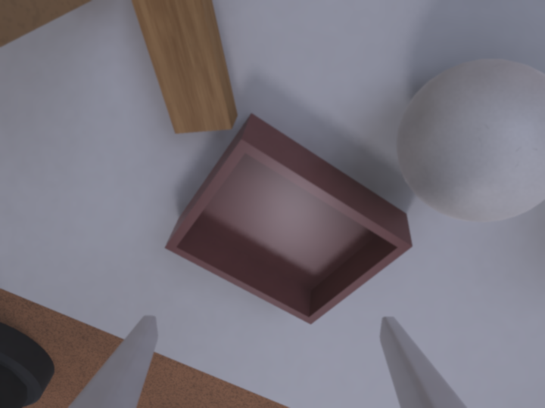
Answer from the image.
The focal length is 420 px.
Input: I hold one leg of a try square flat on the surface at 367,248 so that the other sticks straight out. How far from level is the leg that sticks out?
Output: 1°
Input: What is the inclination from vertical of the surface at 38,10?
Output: 0°
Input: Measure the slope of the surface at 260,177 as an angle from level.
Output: 0°
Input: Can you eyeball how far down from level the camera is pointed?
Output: 51°
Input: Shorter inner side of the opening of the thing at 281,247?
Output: 60 millimeters
